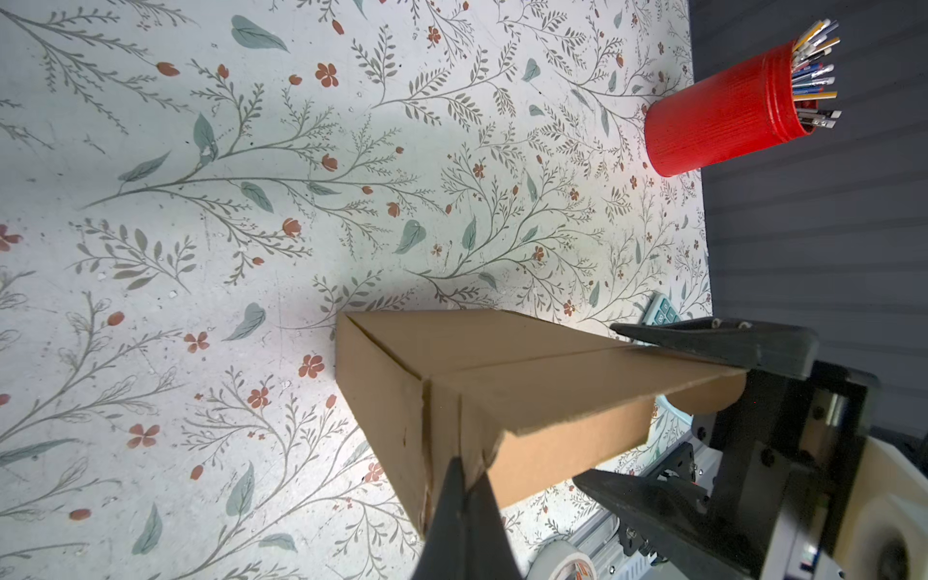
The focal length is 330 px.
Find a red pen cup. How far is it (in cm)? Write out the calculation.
Pixel: (732, 115)
Endpoints: (714, 75), (739, 155)
Apparent size = √((739 - 714)² + (155 - 75)²) = 84 px
Actual size ≈ 9.9 cm
Depth = focal length × actual size / apparent size = 330 × 9.9 / 84 = 38.9 cm
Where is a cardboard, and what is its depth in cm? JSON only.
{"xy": [520, 393], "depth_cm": 10.1}
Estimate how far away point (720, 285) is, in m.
0.64
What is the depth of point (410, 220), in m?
0.28
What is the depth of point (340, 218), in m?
0.25
